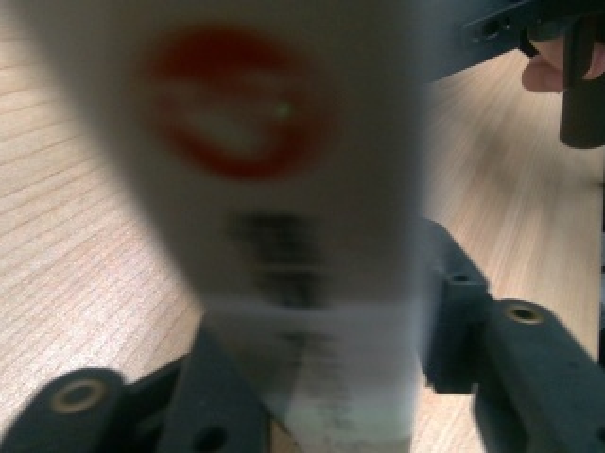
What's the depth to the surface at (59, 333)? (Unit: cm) 10.4 centimeters
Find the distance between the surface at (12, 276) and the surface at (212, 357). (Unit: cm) 7.5 centimeters
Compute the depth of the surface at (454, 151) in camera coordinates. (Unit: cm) 23.6 centimeters
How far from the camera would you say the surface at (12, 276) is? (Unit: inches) 4.2 inches
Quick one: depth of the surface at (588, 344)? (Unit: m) 0.187 meters
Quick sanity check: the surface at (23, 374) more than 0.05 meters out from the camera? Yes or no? yes
